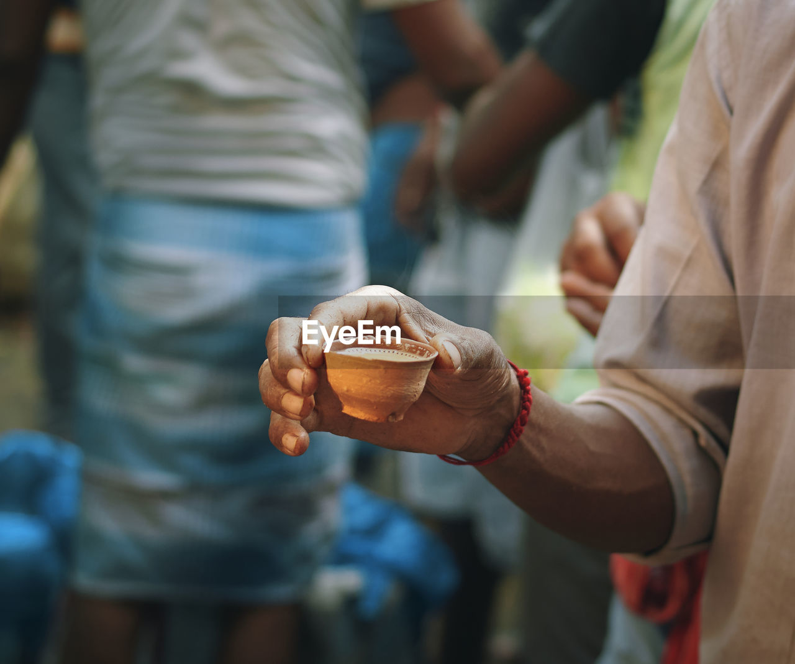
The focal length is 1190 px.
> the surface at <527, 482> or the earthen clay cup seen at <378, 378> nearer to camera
The earthen clay cup seen at <378, 378>.
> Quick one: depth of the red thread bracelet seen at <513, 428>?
About 78.4 centimeters.
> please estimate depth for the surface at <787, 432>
About 79.5 centimeters.
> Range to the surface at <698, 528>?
About 88.0 centimeters.
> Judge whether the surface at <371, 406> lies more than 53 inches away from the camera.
No.
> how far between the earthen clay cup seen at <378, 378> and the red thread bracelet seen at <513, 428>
About 15.1 centimeters.
